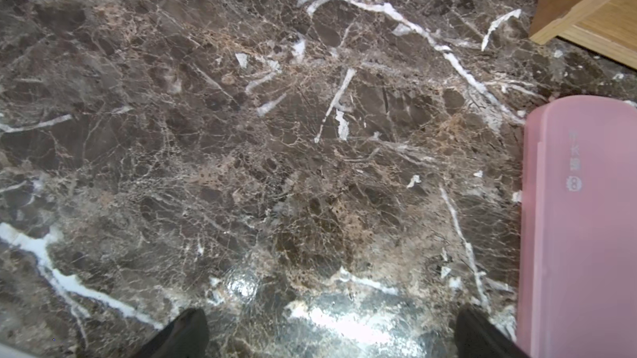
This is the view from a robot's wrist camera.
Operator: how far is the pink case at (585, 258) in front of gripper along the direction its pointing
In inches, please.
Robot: 2.7 inches
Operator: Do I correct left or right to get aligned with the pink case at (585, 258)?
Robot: right
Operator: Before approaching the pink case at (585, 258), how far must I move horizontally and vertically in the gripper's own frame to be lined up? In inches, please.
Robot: 6.6 inches to the right / 1.5 inches down
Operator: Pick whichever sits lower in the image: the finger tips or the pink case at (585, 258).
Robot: the finger tips
